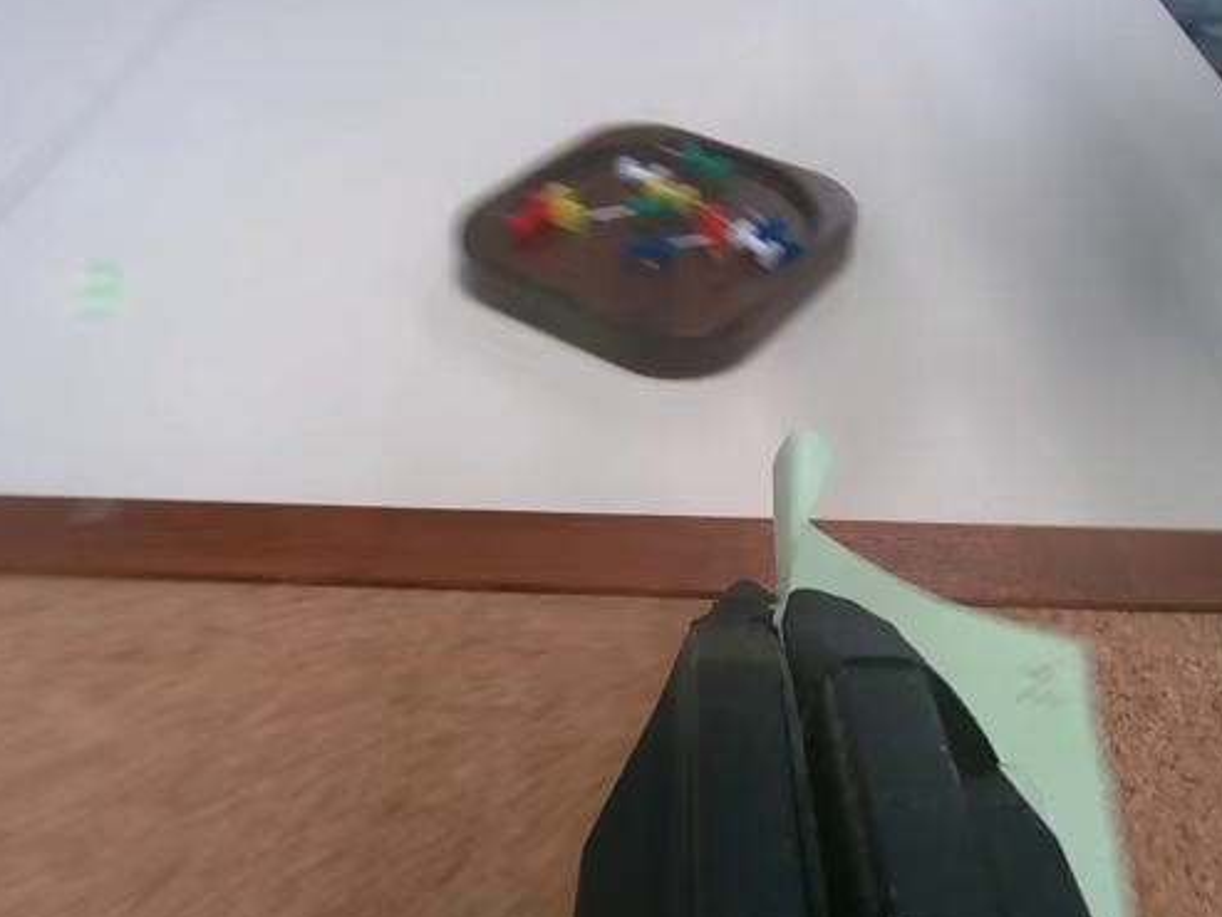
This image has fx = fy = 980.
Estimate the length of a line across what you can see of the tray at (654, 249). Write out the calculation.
Physical size ≈ 9.3 cm
Edge pixels: (488, 195), (809, 299)
Size in pixels = sqrt((809 - 488)^2 + (299 - 195)^2) = 337 px
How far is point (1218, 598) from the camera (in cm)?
17.4
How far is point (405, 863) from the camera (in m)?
0.14
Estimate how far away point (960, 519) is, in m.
0.21
